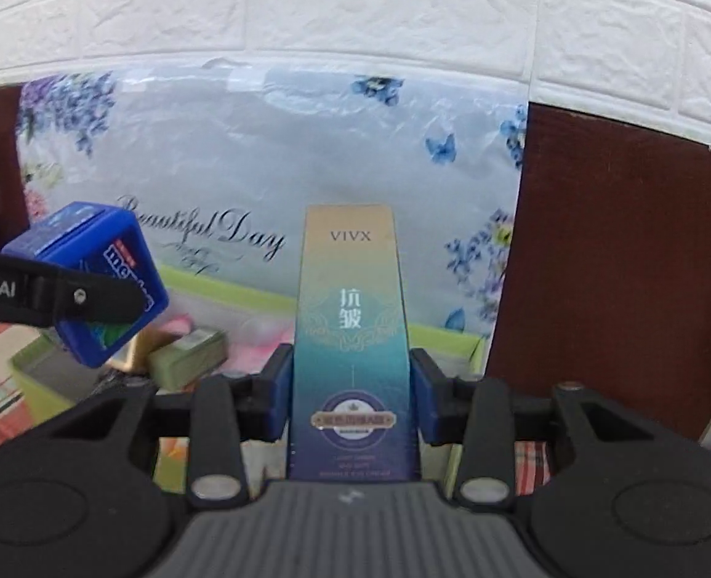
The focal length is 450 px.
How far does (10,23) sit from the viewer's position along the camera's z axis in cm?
35.2

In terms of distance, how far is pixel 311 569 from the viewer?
0.149ft

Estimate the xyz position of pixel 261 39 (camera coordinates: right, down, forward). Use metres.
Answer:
(-0.068, -0.179, 0.291)

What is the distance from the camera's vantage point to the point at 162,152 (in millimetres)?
329

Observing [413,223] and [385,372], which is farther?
[413,223]

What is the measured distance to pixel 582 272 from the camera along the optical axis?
0.273m

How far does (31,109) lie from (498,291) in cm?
47.2

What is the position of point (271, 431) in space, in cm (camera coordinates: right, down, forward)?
(-1.8, 3.2, 9.7)

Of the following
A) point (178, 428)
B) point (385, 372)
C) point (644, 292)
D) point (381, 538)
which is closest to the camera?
point (381, 538)

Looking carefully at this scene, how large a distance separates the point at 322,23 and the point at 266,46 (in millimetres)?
47

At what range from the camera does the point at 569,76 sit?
24.4cm

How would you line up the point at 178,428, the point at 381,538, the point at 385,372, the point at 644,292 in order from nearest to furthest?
1. the point at 381,538
2. the point at 178,428
3. the point at 385,372
4. the point at 644,292

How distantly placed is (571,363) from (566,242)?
9.2cm

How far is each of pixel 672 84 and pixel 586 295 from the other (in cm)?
15.3

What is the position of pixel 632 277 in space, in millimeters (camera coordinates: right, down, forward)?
(182, -3, 263)

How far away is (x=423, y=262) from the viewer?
0.992ft

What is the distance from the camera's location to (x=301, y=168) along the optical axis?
0.300 meters

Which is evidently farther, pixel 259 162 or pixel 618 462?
pixel 259 162

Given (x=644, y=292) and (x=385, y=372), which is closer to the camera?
(x=385, y=372)

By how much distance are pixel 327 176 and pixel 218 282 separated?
0.122m

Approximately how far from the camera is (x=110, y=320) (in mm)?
150

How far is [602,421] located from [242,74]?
30.2 cm

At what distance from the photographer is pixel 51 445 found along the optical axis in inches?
2.32
